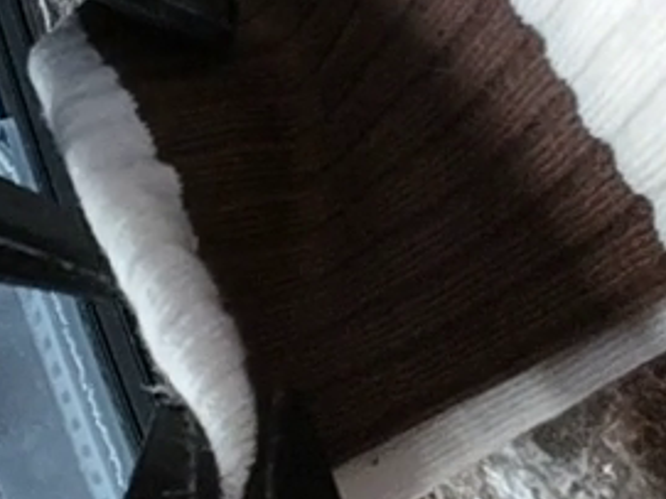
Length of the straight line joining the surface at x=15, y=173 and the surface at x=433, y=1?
Approx. 8.8 inches.

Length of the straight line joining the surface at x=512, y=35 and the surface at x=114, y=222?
Approx. 1.8 inches.

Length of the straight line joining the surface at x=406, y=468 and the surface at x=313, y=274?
Approx. 1.1 inches.

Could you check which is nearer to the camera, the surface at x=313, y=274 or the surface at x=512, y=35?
The surface at x=512, y=35.

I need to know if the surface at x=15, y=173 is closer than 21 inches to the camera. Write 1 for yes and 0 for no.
1

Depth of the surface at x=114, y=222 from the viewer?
Approx. 3.5 inches.

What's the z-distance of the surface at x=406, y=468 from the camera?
Approx. 4.1 inches.

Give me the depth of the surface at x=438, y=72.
Approx. 3.7 inches.

